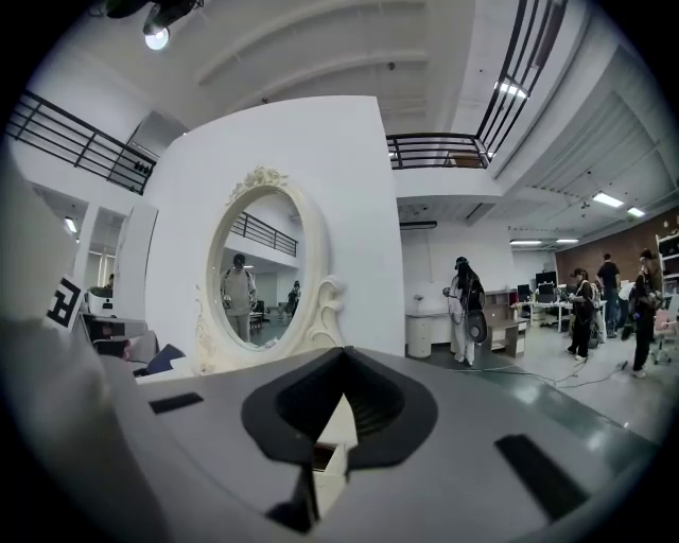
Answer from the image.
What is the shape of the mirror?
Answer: Oval.
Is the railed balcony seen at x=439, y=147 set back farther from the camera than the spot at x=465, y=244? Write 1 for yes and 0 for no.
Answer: 0
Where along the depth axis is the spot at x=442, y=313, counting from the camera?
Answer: 2.65 m
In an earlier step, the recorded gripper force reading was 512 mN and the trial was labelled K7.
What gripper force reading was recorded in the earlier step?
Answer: The recorded gripper force reading was 512 mN.
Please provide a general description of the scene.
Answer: The photograph shows a spacious indoor area with white walls, upper-level railings and ceiling lights. A decorative mirror stands before a white partition near the camera. Several people are standing on the right, near desks and equipment.
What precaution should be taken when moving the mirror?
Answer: Support it firmly by its frame and avoid pressing on or striking the glass.
